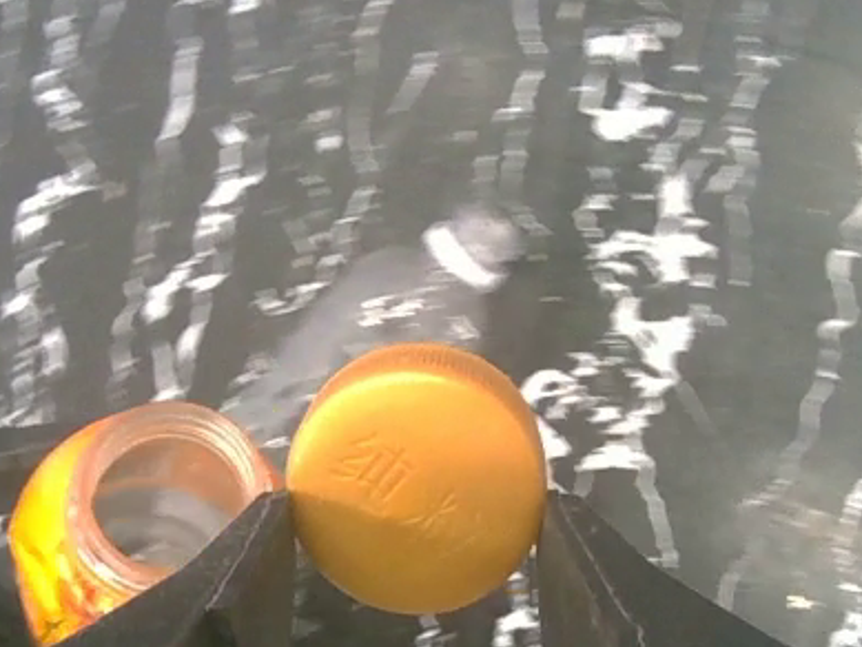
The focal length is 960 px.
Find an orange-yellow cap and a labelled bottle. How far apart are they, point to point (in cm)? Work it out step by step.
Orange-yellow cap: pixel (415, 453), depth ≈ 13.8 cm
Labelled bottle: pixel (408, 298), depth ≈ 37.2 cm
Difference in the image plane ≈ 4.4 cm
Depth difference = 37.2 - 13.8 = 23.4 cm
Total distance = sqrt(difference in the image plane^2 + depth difference^2) = sqrt(4.4^2 + 23.4^2) = 23.8 cm
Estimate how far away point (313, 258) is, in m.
0.44
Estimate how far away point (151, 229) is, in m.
0.49
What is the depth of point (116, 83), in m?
0.49
